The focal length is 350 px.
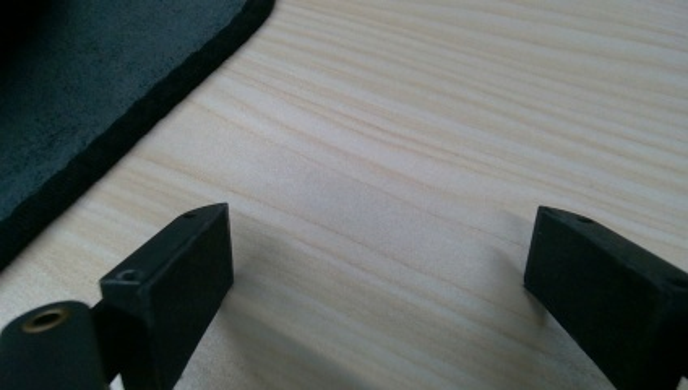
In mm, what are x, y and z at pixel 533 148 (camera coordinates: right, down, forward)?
(66, -16, 121)

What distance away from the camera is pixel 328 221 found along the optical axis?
0.356 feet

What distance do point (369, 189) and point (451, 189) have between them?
27 mm

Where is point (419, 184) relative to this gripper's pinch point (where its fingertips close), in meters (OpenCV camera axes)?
(0.016, -0.012, 0.002)

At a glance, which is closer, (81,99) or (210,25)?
(81,99)

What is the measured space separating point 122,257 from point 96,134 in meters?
0.049

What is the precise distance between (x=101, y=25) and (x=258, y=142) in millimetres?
96

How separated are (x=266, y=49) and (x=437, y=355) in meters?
0.128

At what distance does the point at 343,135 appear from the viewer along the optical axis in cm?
12.4

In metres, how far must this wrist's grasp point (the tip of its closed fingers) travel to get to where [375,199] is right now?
0.007

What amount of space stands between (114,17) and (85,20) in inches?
0.47

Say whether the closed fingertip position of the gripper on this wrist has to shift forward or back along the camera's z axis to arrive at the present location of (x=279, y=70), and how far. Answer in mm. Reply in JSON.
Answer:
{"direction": "forward", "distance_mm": 27}

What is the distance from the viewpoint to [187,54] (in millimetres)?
141

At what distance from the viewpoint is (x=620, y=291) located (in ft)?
0.205

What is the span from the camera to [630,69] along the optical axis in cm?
14.0

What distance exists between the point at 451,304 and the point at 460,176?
42 millimetres

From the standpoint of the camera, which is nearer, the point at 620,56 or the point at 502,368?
the point at 502,368

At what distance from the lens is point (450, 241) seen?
0.105 m

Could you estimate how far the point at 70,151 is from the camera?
0.388ft

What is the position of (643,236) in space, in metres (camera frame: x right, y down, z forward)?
(0.091, 0.012, 0.106)

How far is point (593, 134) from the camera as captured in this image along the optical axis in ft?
0.408

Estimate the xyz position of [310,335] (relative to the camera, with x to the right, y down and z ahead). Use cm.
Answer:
(-0.8, 3.7, 9.3)

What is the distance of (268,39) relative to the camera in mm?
148

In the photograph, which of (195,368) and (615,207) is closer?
(195,368)

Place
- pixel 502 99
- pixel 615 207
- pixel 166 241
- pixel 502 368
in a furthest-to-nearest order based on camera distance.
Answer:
pixel 502 99, pixel 615 207, pixel 502 368, pixel 166 241

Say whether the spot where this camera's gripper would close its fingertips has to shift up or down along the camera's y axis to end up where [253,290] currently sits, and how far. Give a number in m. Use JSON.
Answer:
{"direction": "down", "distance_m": 0.018}

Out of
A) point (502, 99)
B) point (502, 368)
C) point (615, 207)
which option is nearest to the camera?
point (502, 368)
